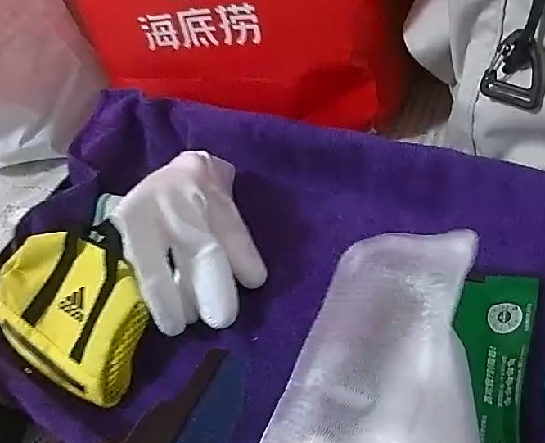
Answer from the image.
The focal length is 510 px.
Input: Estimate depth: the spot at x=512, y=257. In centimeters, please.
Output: about 22.6 cm
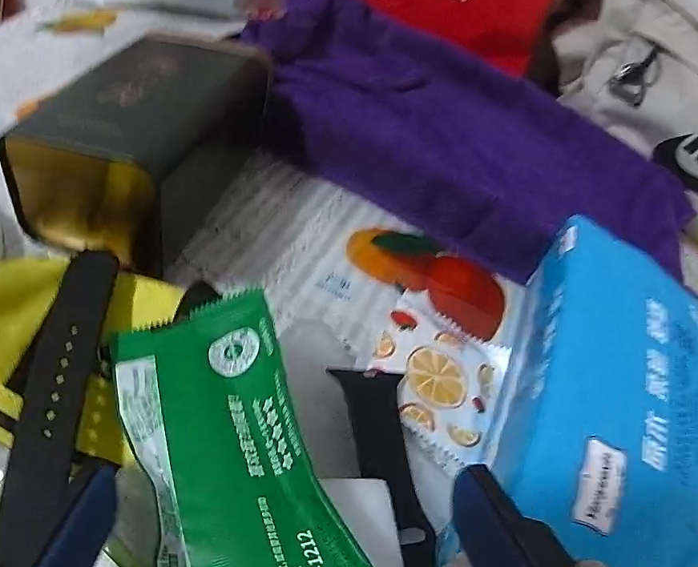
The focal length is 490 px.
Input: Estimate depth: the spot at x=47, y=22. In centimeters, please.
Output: about 36.9 cm
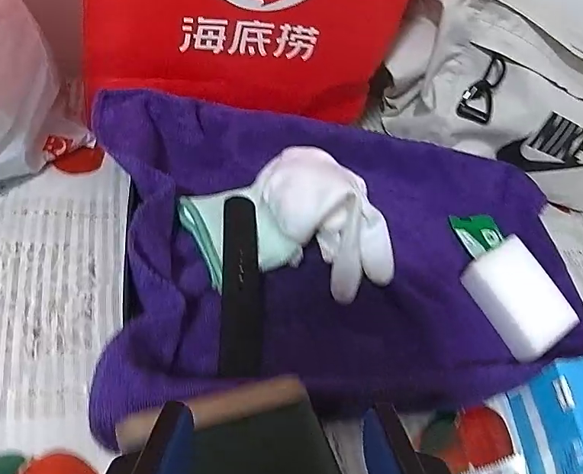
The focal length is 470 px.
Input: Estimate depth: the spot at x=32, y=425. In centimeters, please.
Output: about 19.3 cm
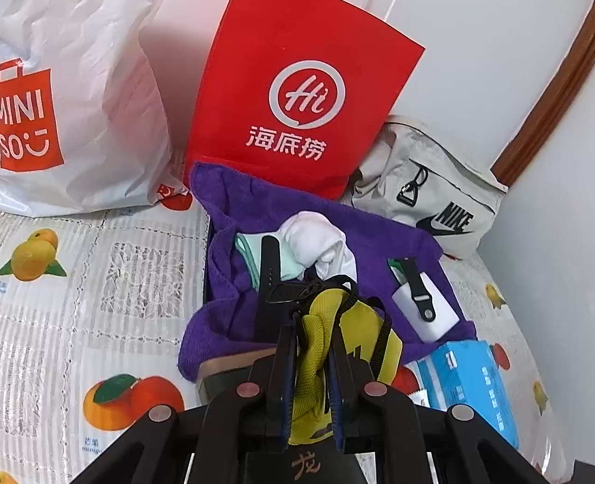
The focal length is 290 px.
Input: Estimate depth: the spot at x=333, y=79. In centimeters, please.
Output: about 27.6 cm
